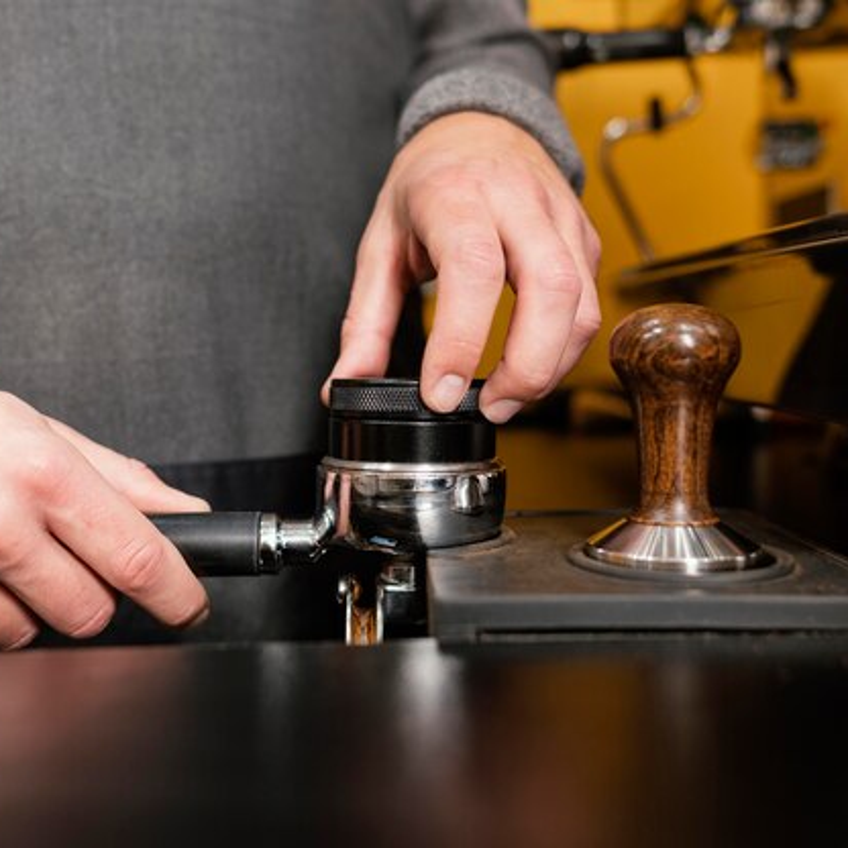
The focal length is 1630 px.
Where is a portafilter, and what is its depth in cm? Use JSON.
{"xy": [369, 486], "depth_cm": 58.7}
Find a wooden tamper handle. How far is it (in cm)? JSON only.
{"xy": [673, 443], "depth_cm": 57.9}
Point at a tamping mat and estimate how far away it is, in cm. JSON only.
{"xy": [645, 600], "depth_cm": 52.8}
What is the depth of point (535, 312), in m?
0.630
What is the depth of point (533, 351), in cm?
62.0
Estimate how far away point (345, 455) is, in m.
0.600
